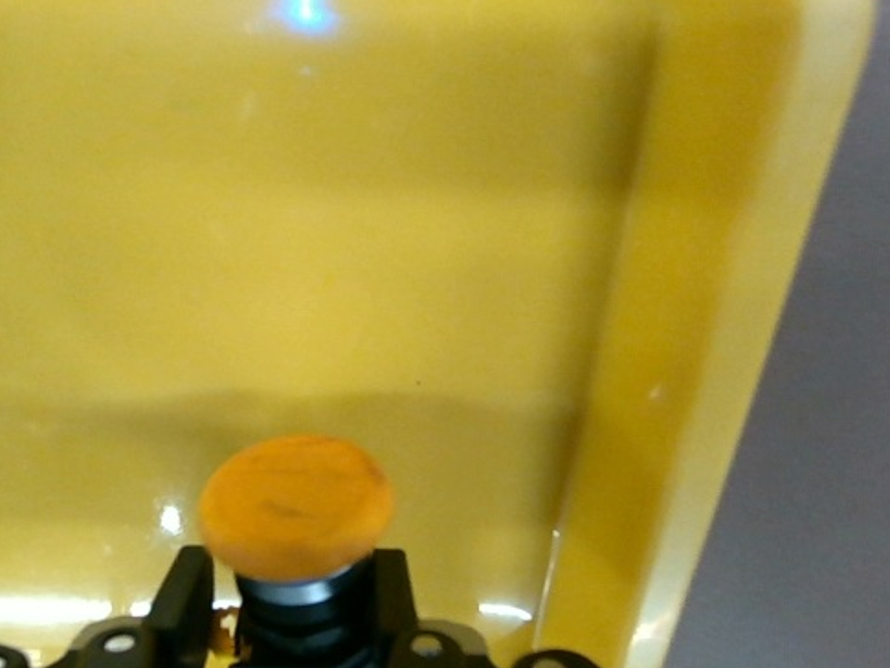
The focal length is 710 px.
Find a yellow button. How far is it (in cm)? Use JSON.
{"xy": [298, 505], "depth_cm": 14.3}
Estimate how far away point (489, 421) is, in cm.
18.9
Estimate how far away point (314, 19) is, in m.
0.145
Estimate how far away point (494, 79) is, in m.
0.150
